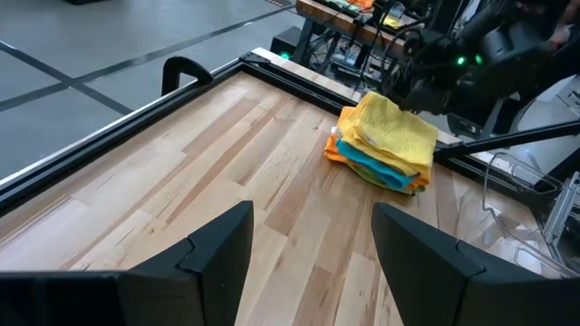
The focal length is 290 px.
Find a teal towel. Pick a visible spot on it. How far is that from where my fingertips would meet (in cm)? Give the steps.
Where the fingertips would meet: pixel (319, 216), depth ≈ 11.0 cm
Teal towel: pixel (397, 181), depth ≈ 50.5 cm
Forward = object depth - fingertip depth = 50.5 - 11.0 = 39.5 cm
Right of the fingertips ≈ 17.2 cm
Down from the fingertips ≈ 0.8 cm
Distance = √(forward² + right² + down²) = √(39.5² + 17.2² + 0.8²) = 43.1 cm
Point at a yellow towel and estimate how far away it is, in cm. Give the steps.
Location: (387, 132)
Opposite edges: (352, 111), (431, 159)
Size in the image = √((431 - 352)² + (159 - 111)²) = 92 px
Actual size ≈ 16.0 cm
Distance from the camera = focal length · actual size / size in the image = 290 · 16.0 / 92 = 50.4 cm
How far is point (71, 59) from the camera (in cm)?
210.6
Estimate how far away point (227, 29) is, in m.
3.42
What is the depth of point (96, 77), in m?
2.03
